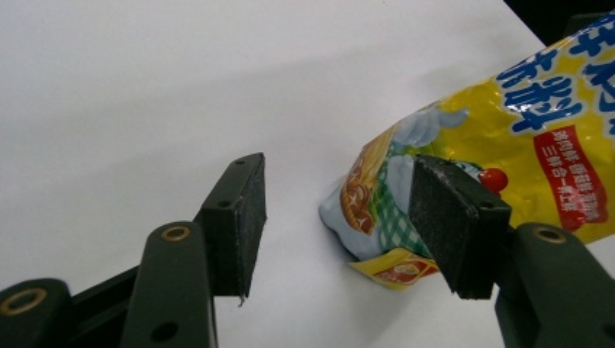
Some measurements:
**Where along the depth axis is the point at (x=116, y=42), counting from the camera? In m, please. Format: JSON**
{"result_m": 0.19}

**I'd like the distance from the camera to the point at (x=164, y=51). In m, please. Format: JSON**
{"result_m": 0.20}

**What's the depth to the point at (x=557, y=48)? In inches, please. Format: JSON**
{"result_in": 5}

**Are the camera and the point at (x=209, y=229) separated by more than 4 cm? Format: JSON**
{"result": true}

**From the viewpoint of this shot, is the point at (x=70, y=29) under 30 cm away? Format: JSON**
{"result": true}

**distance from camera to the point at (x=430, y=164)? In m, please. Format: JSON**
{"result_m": 0.10}

